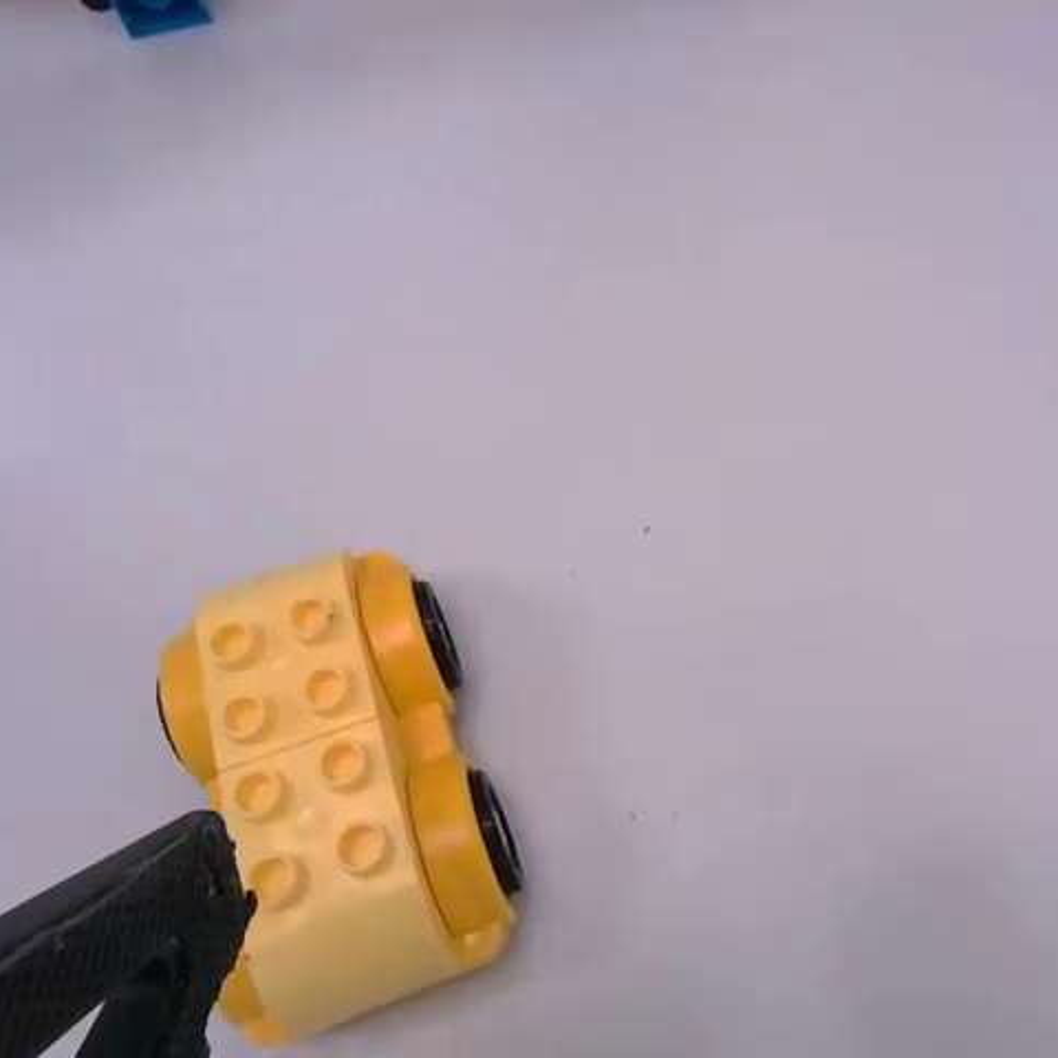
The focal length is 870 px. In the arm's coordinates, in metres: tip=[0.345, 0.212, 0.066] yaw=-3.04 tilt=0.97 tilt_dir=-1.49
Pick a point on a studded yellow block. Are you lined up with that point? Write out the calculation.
Studded yellow block: at (305, 684)
Where the gripper would land if lowered vertically: (651, 943)
Offset right in the picture: about -0.068 m
Offset up in the picture: about 0.042 m
Picture right, in the arm's axes = (cos(yaw), sin(yaw)) = (cos(-3.04), sin(-3.04)) = (-0.995, -0.101)
Picture up, in the arm's axes = (-sin(yaw), cos(yaw)) = (0.101, -0.995)
Move = offset right * picture right + offset up * picture up = -0.068 * (-0.995, -0.101) + 0.042 * (0.101, -0.995) = (0.072, -0.035) m
Goal = tip + move = (0.345, 0.212) + (0.072, -0.035) = (0.417, 0.177) m
Distance to move = sqrt(0.072^2 + (-0.035)^2) = 0.080 m
Lined up (within 0.02 m)? 0.080 >= 0.02, so no
